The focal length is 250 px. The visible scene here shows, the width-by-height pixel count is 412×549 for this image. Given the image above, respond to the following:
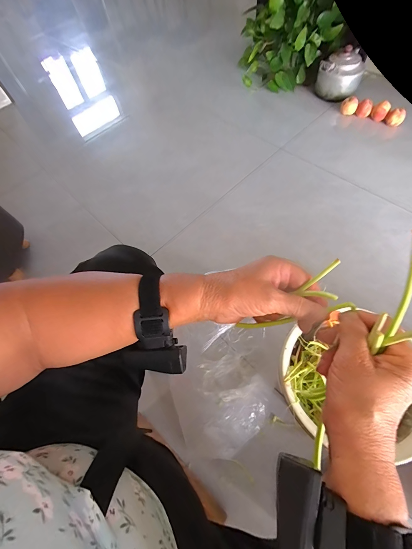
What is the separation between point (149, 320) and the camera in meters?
0.257

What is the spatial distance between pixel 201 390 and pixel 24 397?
1.473 ft

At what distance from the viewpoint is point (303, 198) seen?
37.40 inches

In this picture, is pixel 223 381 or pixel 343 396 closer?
pixel 343 396

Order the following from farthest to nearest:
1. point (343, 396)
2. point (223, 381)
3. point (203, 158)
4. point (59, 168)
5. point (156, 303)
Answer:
point (203, 158) → point (59, 168) → point (223, 381) → point (156, 303) → point (343, 396)

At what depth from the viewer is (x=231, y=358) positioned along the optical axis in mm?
711

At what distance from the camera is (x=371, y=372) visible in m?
0.200

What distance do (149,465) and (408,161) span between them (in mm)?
1404

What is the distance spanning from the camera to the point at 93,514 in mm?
195

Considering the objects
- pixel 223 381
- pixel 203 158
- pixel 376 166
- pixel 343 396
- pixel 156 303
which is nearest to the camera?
pixel 343 396

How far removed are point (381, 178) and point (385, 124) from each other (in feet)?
0.939

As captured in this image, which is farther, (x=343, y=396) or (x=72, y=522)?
(x=343, y=396)

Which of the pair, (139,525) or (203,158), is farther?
(203,158)

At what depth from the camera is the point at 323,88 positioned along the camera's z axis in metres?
1.224

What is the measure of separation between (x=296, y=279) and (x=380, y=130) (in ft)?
4.241

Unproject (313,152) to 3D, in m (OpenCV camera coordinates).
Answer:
(0.483, -0.548, 1.126)

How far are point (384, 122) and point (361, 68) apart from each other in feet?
0.995

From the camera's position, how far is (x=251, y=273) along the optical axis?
0.256 meters

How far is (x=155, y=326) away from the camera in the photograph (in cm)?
25.8

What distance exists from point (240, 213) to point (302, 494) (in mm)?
839

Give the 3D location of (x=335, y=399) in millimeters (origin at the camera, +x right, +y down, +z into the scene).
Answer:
(107, 103, 207)

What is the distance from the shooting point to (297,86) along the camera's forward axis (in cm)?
130.2

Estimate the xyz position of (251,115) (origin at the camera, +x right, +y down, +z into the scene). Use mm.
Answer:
(254, -894, 1405)
